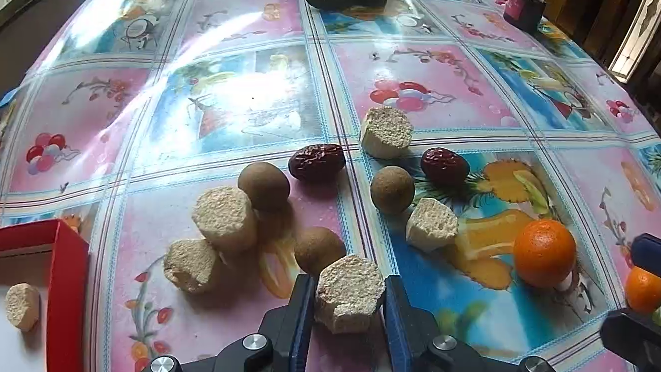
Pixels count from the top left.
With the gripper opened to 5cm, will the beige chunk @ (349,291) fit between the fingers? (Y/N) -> Y
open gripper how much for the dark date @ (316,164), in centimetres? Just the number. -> 2.1
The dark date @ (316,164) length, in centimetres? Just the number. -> 2.9
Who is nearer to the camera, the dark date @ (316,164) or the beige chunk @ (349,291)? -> beige chunk
